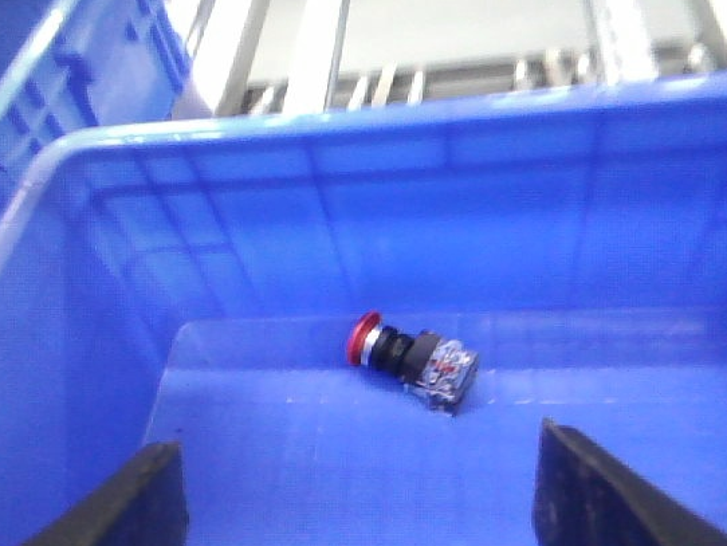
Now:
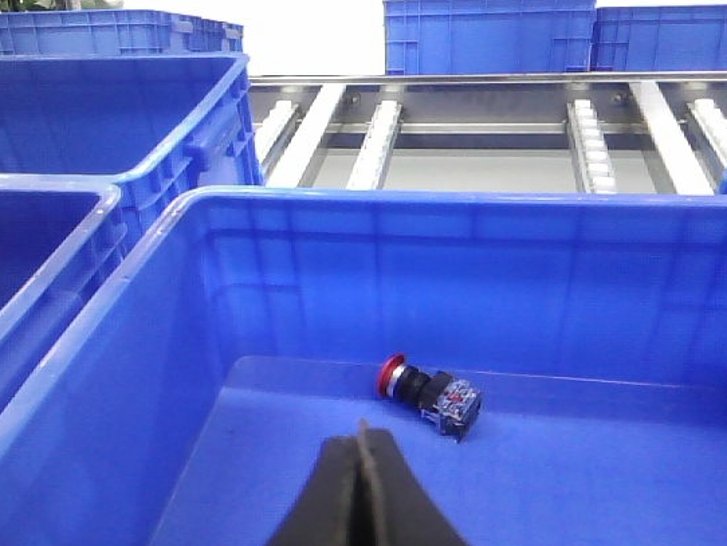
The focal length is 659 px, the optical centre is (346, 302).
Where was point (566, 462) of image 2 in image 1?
[590, 432]
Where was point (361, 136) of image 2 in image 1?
out of view
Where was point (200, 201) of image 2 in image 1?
[68, 161]
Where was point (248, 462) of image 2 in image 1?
[203, 471]
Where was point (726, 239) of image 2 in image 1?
out of view
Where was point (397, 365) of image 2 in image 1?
[371, 328]
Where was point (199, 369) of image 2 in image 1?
[124, 367]
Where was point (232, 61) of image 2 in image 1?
out of view
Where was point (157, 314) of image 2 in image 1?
[35, 337]
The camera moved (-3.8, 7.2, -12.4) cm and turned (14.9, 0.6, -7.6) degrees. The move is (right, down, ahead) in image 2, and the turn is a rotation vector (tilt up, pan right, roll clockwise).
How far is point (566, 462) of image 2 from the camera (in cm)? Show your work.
Match in image 1: (590, 432)
Lens distortion: small
With the camera's turn undone = (590, 432) rotated by (-14.9, -0.6, 7.6) degrees = (573, 658)
Shift in y = 658 - 462 = 196 px
Pixels from centre = 658 - 302 = 356 px
Depth = (focal length * move down - pixels from centre * move ahead) / shift = (659 * 7.2 - 356 * (-12.4)) / 196 = (4744.8 - (-4414.4)) / 196 = 9159.2 / 196 = 46.7 cm
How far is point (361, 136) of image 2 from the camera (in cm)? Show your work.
Match in image 1: out of view, so can't triangulate
Depth by eye ~ 109.3 cm
